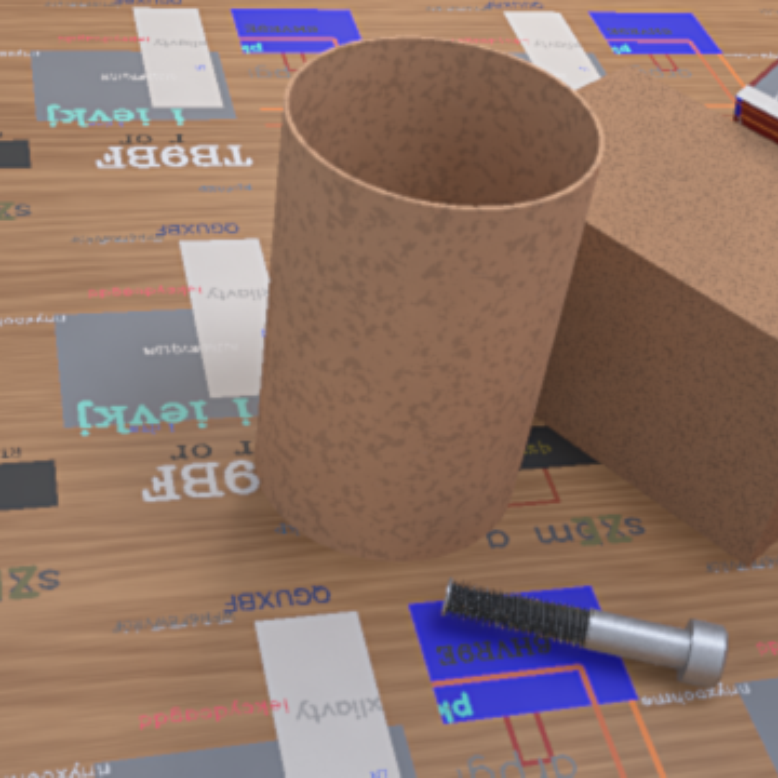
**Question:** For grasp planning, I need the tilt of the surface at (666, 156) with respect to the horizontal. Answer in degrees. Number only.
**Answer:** 0

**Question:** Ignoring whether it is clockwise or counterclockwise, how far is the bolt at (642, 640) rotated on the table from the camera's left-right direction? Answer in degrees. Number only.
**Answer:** 11

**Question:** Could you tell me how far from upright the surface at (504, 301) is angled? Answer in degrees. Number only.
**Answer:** 0

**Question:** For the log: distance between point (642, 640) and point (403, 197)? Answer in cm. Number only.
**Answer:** 12

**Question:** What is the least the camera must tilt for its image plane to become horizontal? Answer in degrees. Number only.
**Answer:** 49

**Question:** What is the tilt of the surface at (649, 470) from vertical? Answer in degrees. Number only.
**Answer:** 0

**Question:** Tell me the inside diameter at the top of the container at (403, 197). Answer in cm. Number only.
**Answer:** 7

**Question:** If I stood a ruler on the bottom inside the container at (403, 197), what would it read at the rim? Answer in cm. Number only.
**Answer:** 11

